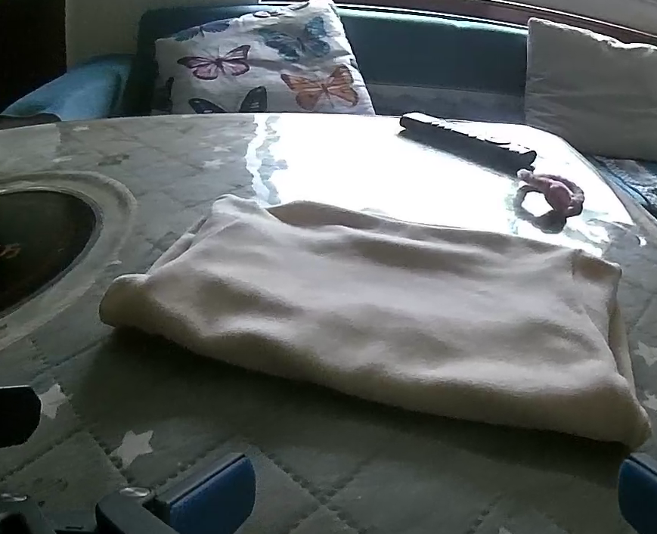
Let me know the depth of the point at column 599, row 509. Report lengths in m.
0.20 m
Let me know the depth of the point at column 263, row 262. Report lengths in m.
0.33 m
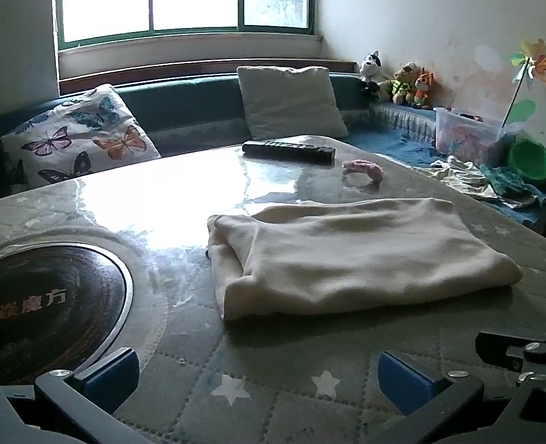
Let me know the depth of the point at column 429, row 99. Report lengths in m.
2.17 m
Let me know the depth of the point at column 331, row 74. Report lengths in m.
2.29 m
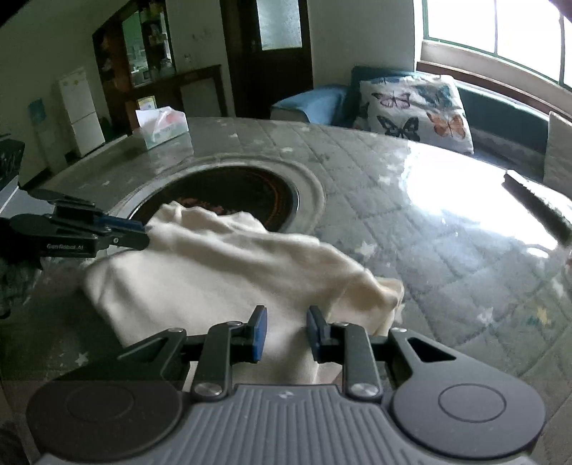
Let me know the depth of the point at column 161, row 125. Report lengths in m.
0.54 m
Let me know the depth of the point at column 256, row 248. Report lengths in m.
0.23 m
